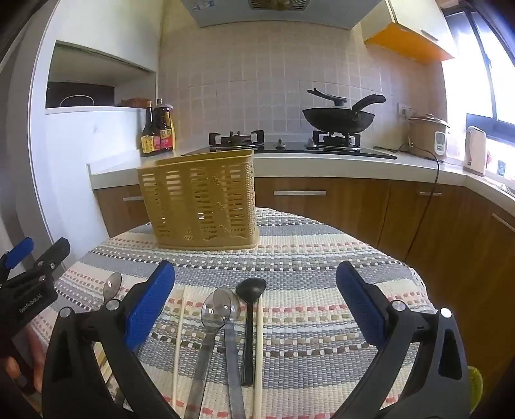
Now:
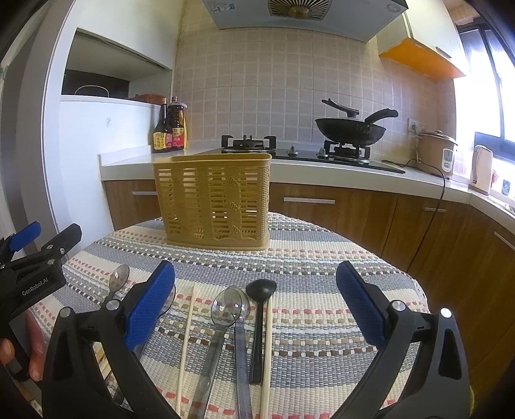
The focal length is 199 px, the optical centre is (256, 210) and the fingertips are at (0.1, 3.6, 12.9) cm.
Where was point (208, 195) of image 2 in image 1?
[193, 197]
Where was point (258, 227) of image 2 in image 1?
[246, 225]
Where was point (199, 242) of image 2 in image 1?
[189, 244]
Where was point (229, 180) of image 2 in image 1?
[212, 180]
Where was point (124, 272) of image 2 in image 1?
[116, 280]
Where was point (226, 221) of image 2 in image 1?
[213, 221]
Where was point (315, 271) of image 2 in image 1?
[307, 266]
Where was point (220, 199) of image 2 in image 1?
[207, 199]
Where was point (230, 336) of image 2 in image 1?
[221, 338]
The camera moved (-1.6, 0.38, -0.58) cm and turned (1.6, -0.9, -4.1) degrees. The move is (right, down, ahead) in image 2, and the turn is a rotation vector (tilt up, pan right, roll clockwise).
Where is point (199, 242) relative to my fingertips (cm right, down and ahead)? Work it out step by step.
Same point in image 1: (189, 244)
Lens distortion: small
With the camera's turn undone = (189, 244) rotated by (-1.6, 0.9, 4.1) degrees = (190, 245)
Shift in x = 190 - 199 = -9 px, too small to triangulate
Estimated depth ≈ 32.5 cm
Right of the camera ≈ -9.6 cm
Down from the camera ≈ 5.4 cm
From the fingertips = (right, down, depth) - fingertips = (-9.6, 5.4, 32.5) - (0.1, 3.6, 12.9) = (-9.7, 1.8, 19.6) cm
Would closing now pinch that exact spot? no
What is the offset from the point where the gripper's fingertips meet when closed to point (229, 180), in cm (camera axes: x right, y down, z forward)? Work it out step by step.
Same point in image 1: (212, 180)
Lens distortion: small
With the camera's turn undone = (212, 180) rotated by (-1.6, 0.9, 4.1) degrees = (217, 183)
Shift in x = 217 - 229 = -12 px
Pixels from centre = 217 - 256 = -39 px
Depth = (focal length · move right - pixels from centre · move ahead) / shift = (199 · (-1.6) - (-39) · (-0.58)) / (-12) = (-318.4 - 22.62) / (-12) = -341.02 / (-12) = 28.4 cm
Right of the camera = (x - centre x) · depth / focal length = (229 - 256) · 28.4 / 199 = -3.9 cm
Down from the camera = (y - centre y) · depth / focal length = (180 - 210) · 28.4 / 199 = -4.3 cm
From the fingertips = (right, down, depth) - fingertips = (-3.9, -4.3, 28.4) - (0.1, 3.6, 12.9) = (-4.0, -7.9, 15.5) cm
Would closing now pinch that exact spot? no
